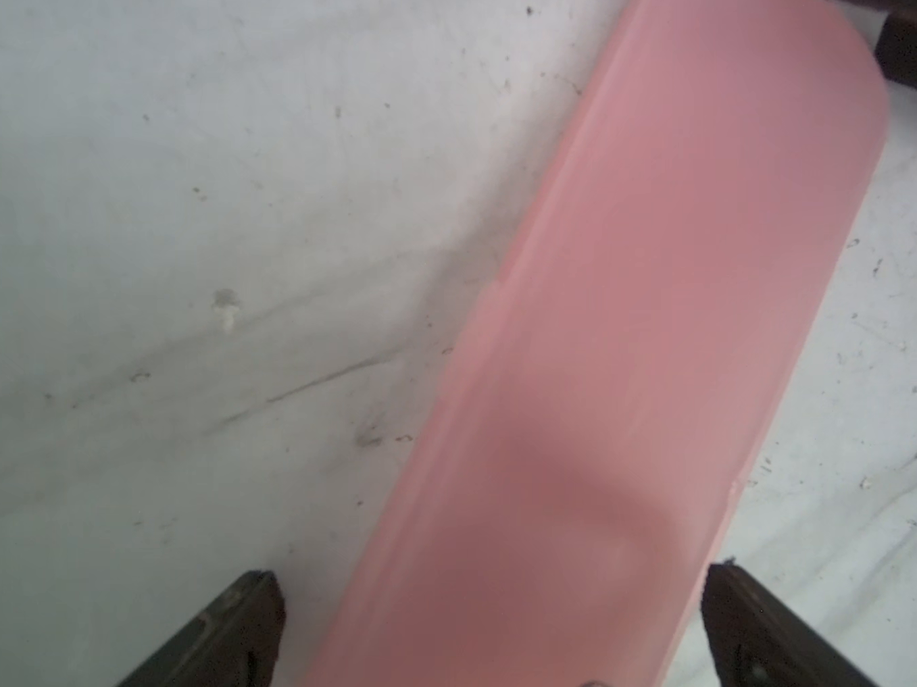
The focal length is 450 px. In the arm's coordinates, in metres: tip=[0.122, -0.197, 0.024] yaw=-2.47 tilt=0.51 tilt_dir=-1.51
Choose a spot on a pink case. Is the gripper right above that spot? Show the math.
Pink case: pixel (642, 212)
Where the gripper would land: (461, 554)
Gap right in the picture ≈ 0.043 m
Gap up in the picture ≈ 0.075 m
Picture right, in the arm's axes = (cos(yaw), sin(yaw)) = (cos(-2.47), sin(-2.47)) = (-0.783, -0.622)
Picture up, in the arm's axes = (-sin(yaw), cos(yaw)) = (0.622, -0.783)
Move = gap right × picture right + gap up × picture up = 0.043 × (-0.783, -0.622) + 0.075 × (0.622, -0.783) = (0.013, -0.085) m
Target = tip + move = (0.122, -0.197) + (0.013, -0.085) = (0.135, -0.282) m
Length of the move = √(0.013² + (-0.085)²) = 0.086 m
Lined up (within 0.02 m)? 0.086 ≥ 0.02, so no
